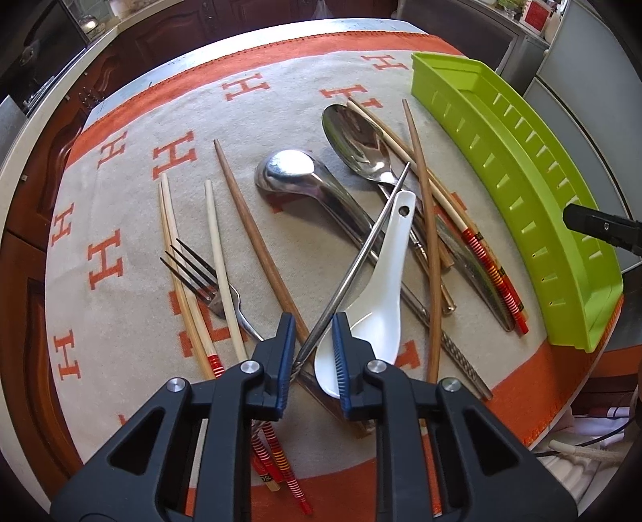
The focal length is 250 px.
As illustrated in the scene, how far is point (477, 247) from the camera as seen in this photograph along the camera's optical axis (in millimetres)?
144

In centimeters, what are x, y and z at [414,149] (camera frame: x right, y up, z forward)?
(7.4, 7.7, 16.1)

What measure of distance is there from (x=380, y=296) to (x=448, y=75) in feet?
0.846

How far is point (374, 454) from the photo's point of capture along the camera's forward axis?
0.107 meters

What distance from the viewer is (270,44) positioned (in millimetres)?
253

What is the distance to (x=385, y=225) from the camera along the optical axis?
153 mm

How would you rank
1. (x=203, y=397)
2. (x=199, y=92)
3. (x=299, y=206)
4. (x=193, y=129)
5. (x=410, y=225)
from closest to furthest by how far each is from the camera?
(x=203, y=397)
(x=410, y=225)
(x=299, y=206)
(x=193, y=129)
(x=199, y=92)

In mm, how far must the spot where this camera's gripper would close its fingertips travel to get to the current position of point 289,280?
28

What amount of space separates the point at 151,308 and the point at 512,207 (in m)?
0.274

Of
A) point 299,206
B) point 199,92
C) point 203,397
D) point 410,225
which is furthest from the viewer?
point 199,92

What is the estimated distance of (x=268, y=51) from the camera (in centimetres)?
24.6

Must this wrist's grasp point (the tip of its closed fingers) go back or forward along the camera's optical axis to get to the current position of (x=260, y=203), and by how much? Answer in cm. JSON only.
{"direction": "forward", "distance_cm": 3.3}

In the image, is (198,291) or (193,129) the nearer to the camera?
(198,291)

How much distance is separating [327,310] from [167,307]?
10.5 cm

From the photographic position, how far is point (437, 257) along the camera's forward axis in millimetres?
135

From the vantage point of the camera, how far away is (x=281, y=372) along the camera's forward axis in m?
0.079

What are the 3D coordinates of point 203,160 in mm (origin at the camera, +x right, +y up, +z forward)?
(-92, 76, 180)

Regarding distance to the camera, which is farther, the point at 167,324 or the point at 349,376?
the point at 167,324

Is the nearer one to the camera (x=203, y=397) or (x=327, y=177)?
(x=203, y=397)

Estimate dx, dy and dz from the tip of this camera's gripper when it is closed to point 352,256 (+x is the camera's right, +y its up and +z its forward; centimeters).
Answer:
(2.4, 3.2, 1.9)

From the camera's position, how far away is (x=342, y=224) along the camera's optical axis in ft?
0.489

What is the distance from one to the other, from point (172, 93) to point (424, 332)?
0.361 metres

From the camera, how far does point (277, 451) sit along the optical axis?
0.107 meters

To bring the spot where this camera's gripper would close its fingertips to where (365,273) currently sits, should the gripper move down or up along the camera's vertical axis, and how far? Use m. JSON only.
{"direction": "up", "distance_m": 0.022}

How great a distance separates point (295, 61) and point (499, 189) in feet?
0.853

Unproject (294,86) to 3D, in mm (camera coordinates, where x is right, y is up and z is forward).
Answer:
(-20, 170, 211)

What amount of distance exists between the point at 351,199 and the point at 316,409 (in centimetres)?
12.4
